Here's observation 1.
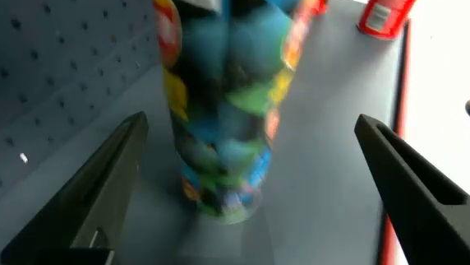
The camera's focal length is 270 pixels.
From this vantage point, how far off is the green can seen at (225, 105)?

I'd estimate 119 mm.

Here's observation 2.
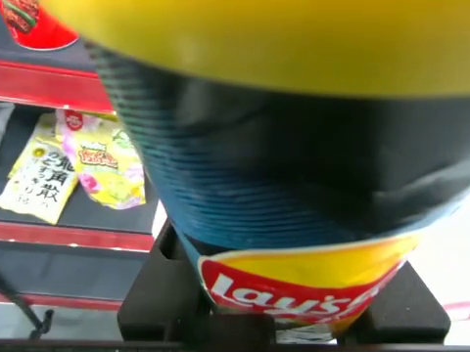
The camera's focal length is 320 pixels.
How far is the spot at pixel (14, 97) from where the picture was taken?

Close to 329 mm.

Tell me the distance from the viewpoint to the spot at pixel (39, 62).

Approximately 314 mm.

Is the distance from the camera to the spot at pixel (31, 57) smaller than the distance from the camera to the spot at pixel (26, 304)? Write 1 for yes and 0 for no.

1

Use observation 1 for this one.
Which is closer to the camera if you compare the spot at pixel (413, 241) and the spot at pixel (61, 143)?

The spot at pixel (413, 241) is nearer.

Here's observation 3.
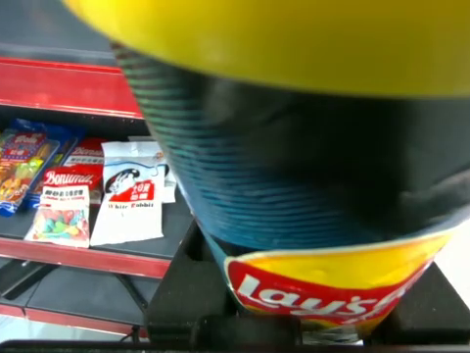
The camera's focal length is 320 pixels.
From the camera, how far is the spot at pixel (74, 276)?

It's 1040 mm away.

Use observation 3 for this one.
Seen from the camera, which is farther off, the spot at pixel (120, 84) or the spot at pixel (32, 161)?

The spot at pixel (32, 161) sits farther back.

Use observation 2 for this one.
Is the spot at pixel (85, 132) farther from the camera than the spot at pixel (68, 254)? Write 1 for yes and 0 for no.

0

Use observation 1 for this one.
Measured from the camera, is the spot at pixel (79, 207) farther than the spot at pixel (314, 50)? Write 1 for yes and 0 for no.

0

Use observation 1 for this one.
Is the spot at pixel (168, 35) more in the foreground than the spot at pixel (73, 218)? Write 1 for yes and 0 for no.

0

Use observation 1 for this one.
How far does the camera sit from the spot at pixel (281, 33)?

Its depth is about 99 mm.

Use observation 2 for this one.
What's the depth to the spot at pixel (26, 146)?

717 mm or so.

